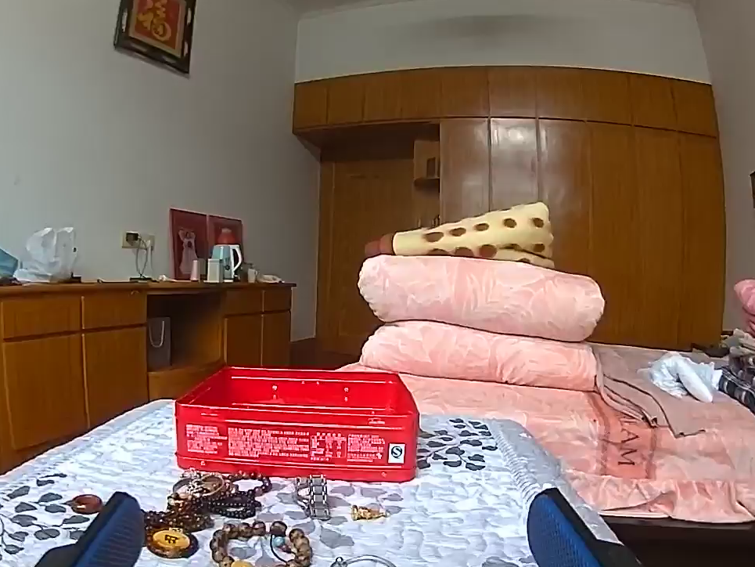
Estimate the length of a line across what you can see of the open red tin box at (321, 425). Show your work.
Physical size ~ 24.0 cm
Edges: (175, 419), (418, 429)
Size in the image = sqrt((418 - 175)**2 + (429 - 419)**2) = 243 px
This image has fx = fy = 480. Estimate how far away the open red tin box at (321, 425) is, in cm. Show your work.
Distance from the camera = focal length * physical size / size in the image = 480 * 24.0 / 243 = 47.4 cm
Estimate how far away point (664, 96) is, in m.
2.719
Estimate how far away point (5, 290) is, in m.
1.391
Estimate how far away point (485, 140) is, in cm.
338.1
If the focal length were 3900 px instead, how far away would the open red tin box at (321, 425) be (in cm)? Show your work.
Distance from the camera = focal length * physical size / size in the image = 3900 * 24.0 / 243 = 385.2 cm
